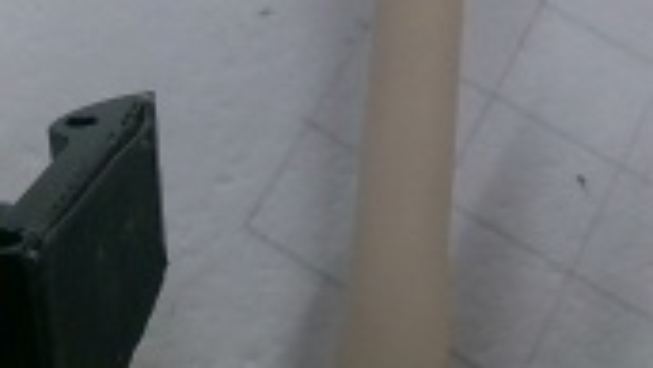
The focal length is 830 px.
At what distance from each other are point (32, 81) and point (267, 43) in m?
0.040

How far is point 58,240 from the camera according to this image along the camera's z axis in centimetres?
7.1

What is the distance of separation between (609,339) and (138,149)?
3.18 inches

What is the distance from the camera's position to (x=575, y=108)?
0.137m

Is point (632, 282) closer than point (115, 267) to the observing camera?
No

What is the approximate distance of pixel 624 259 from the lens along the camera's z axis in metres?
0.133

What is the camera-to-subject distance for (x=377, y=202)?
0.131 meters

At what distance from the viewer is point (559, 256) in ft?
0.435

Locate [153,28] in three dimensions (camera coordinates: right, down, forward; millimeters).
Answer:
(-29, -27, 139)

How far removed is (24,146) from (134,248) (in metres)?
0.054

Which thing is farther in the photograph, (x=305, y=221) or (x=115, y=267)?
(x=305, y=221)

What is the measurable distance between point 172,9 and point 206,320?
5.2cm

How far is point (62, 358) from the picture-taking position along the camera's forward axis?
71 mm

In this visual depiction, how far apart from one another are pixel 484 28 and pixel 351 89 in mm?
26

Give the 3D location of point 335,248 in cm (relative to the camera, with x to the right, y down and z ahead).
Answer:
(0.2, 1.0, 13.2)

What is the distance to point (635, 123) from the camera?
0.137 m

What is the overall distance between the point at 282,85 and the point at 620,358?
69 mm

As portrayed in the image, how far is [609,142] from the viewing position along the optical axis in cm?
13.6

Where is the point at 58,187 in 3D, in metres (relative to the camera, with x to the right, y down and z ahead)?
(-0.025, 0.000, 0.077)

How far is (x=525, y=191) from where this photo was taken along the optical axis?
0.441 feet
